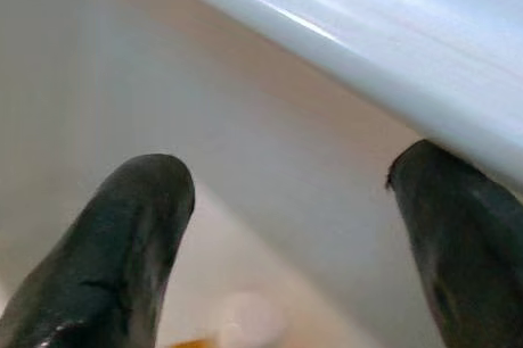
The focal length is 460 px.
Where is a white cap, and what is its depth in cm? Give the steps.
Location: (253, 324)
Endpoints: (218, 326), (285, 338)
Apparent size = sqrt((285 - 218)^2 + (338 - 326)^2) = 68 px
Physical size ≈ 2.9 cm
Distance from the camera = focal length * physical size / apparent size = 460 * 2.9 / 68 = 19.6 cm
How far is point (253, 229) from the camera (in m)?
0.209
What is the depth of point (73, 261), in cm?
6.2
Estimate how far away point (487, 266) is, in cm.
6.6
